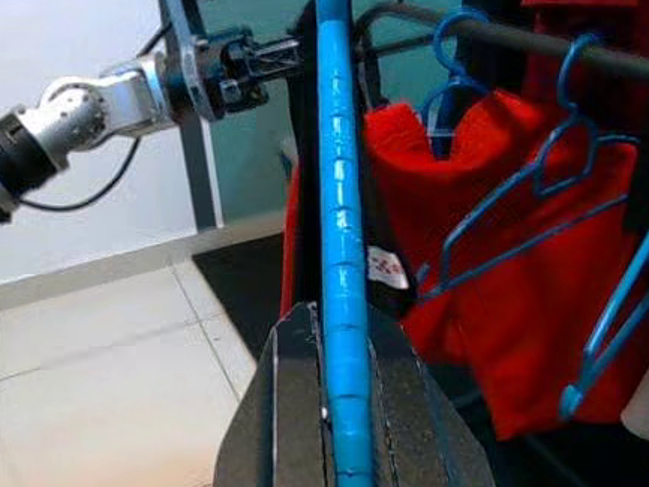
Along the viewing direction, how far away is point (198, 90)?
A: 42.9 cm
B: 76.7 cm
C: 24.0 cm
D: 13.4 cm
A
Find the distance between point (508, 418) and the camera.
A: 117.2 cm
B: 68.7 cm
B
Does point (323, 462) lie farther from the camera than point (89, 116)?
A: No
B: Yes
A
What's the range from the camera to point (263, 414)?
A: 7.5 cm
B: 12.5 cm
A
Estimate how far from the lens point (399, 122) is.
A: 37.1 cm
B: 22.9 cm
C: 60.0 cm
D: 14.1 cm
C
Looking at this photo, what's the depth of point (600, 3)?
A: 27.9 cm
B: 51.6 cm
B
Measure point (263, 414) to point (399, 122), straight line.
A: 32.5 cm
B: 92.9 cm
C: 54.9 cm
C
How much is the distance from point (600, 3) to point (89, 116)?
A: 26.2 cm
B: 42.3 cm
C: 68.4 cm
B
